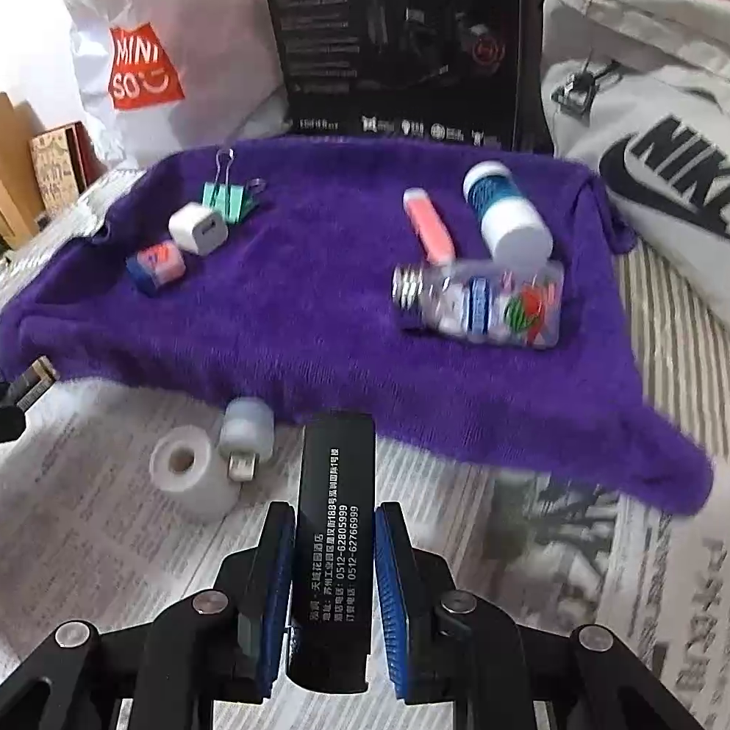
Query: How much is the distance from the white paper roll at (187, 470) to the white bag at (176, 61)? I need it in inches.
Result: 12.8
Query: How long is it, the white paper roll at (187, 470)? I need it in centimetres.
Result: 4.1
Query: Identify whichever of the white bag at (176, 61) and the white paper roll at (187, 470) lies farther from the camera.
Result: white bag
